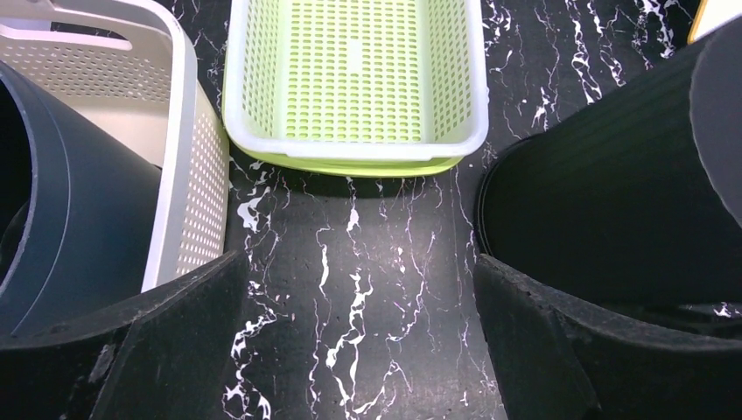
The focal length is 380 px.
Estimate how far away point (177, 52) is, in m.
0.280
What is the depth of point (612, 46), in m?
0.547
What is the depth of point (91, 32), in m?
0.345
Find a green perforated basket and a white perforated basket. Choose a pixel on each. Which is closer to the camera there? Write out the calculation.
Green perforated basket: at (356, 80), depth ≈ 49.1 cm
White perforated basket: at (124, 78), depth ≈ 39.2 cm
Compare the depths: 39.2 < 49.1
Closer: white perforated basket
